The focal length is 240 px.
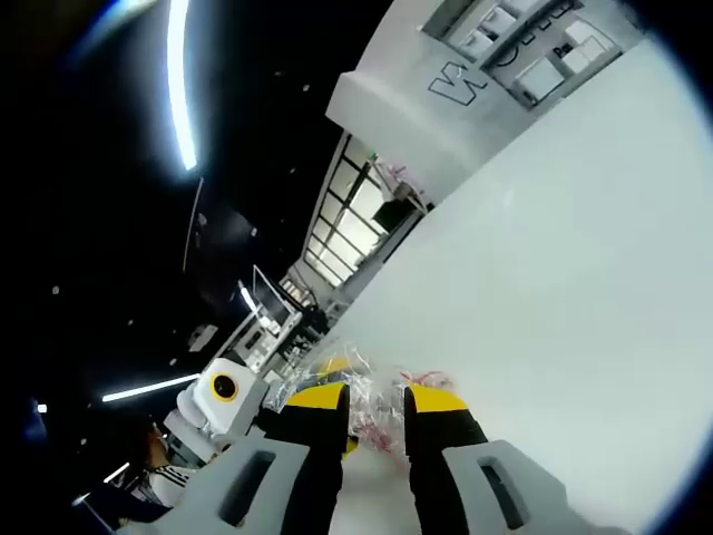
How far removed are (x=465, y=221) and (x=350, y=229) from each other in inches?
174.01

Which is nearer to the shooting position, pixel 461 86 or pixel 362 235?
pixel 461 86

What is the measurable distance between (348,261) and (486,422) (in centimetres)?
526.5

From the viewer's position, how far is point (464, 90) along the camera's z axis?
1.704m

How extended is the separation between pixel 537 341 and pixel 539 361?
0.053 ft

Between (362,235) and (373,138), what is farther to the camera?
(362,235)

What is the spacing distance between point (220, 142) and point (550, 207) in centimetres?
288.0

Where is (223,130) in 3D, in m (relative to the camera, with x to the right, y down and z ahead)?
(-1.585, -1.592, 1.786)

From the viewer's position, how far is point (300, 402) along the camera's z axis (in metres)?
0.086

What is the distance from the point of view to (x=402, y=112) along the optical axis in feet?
6.956

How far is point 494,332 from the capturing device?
0.160 metres

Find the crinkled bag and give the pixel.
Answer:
[373, 383]

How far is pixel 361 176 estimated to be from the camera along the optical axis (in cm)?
380.4

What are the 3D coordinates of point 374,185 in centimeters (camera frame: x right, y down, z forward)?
(6.9, -159.1, 379.1)

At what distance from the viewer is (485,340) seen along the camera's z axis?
0.162 m

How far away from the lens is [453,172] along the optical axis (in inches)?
90.01

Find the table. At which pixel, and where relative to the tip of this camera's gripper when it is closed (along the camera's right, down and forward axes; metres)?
[557,278], offset (0.124, -0.056, 0.004)

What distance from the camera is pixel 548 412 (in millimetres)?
74
